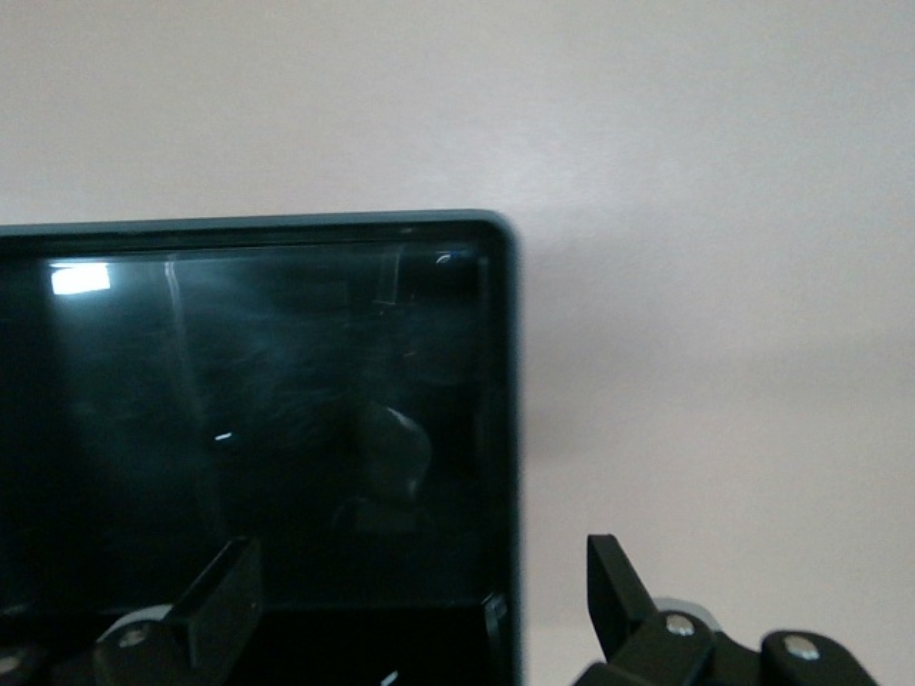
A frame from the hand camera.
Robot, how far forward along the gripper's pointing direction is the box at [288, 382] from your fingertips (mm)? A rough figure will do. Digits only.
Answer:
155
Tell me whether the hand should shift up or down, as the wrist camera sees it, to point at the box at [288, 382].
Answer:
up
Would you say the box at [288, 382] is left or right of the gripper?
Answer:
left
